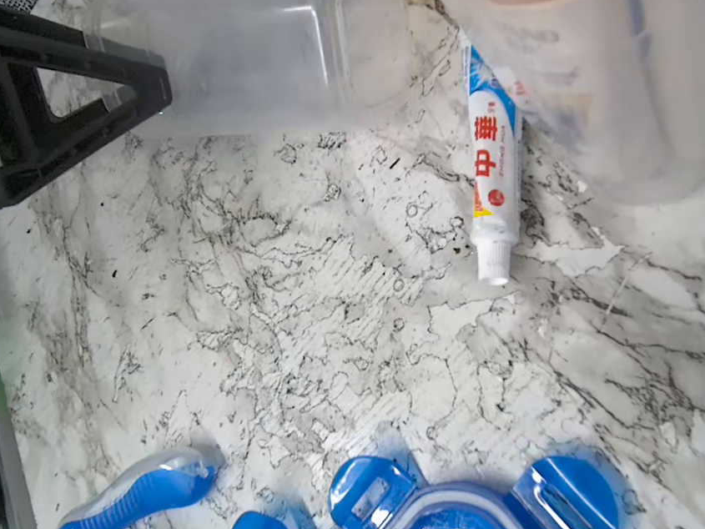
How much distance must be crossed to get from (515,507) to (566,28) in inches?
5.52

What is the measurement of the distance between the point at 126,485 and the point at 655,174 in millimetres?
266

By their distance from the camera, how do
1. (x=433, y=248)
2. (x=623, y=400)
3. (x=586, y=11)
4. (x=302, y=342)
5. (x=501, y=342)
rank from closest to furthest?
(x=586, y=11), (x=623, y=400), (x=501, y=342), (x=433, y=248), (x=302, y=342)

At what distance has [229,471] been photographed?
0.267 m

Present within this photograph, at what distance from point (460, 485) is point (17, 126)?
20.9cm

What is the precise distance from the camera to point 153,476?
270 mm

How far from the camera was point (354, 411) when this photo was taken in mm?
236

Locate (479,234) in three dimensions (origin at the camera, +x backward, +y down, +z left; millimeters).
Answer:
(-200, -10, -46)

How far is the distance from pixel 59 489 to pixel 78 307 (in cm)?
10.3

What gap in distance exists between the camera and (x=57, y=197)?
16.60 inches

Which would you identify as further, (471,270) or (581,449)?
(471,270)

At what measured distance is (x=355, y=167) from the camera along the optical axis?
0.877ft

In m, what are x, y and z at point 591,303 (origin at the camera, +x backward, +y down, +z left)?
(-0.192, 0.013, -0.084)

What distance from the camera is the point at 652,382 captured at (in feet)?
0.575

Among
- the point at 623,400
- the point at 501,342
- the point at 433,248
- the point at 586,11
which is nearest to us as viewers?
the point at 586,11

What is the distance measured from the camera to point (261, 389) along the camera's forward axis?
0.268m

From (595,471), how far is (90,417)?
11.15 inches

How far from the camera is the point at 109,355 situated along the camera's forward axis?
342 mm

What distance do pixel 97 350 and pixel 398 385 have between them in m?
0.211

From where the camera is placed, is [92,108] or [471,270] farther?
[92,108]

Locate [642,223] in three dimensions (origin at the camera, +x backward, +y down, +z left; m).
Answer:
(-0.188, -0.013, -0.101)

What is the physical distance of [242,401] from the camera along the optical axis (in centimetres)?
27.3

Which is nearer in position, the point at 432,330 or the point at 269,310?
the point at 432,330
